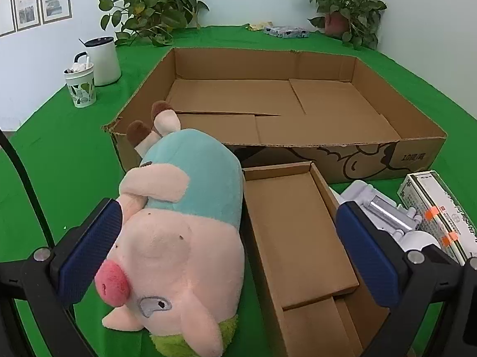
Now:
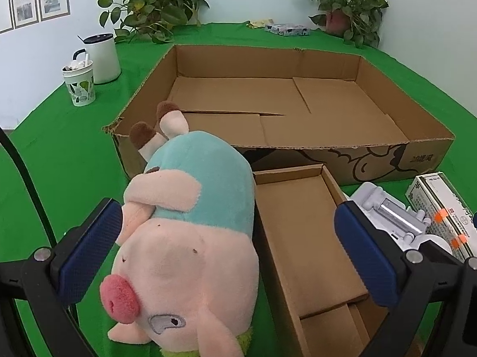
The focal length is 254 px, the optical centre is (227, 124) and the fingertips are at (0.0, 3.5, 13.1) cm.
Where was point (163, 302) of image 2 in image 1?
[151, 284]
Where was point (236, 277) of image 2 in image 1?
[220, 264]
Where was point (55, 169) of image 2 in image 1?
[56, 168]
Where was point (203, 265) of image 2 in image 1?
[189, 250]
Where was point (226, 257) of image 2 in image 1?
[211, 244]
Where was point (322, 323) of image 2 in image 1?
[306, 314]
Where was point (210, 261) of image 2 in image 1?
[196, 247]
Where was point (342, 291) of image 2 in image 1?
[328, 284]
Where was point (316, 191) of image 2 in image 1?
[305, 187]
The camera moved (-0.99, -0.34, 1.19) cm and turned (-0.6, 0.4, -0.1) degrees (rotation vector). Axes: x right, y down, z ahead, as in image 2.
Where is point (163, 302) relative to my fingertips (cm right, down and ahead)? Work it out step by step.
Match in image 1: (151, 284)
Lens distortion: too large to triangulate
Estimated depth ≈ 10.0 cm
Right of the camera ≈ -3.2 cm
Down from the camera ≈ 8.8 cm
Offset = (right, down, depth) − fingertips = (-3.2, 8.8, 10.0) − (0.0, 3.5, 13.1) = (-3.2, 5.3, -3.1) cm
Would the fingertips close on that exact spot? no
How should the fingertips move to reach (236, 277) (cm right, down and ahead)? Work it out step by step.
Match in image 1: (220, 264)
Lens distortion: too large to triangulate
Estimated depth ≈ 12.1 cm
Right of the camera ≈ 0.5 cm
Down from the camera ≈ 8.4 cm
Offset = (right, down, depth) − fingertips = (0.5, 8.4, 12.1) − (0.0, 3.5, 13.1) = (0.5, 4.9, -1.0) cm
Would the fingertips close on that exact spot? no
